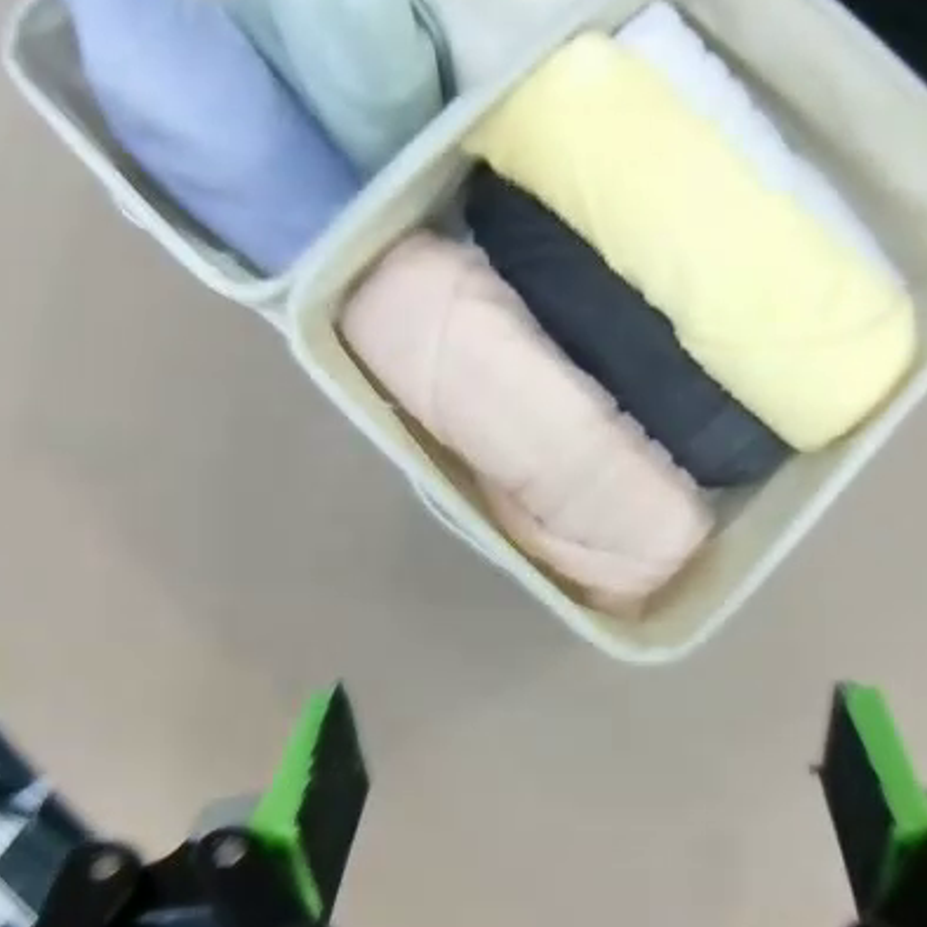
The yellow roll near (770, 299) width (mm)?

71

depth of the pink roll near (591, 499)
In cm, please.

40

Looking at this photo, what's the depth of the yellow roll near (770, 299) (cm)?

35

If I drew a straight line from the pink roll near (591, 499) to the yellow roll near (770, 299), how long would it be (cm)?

12

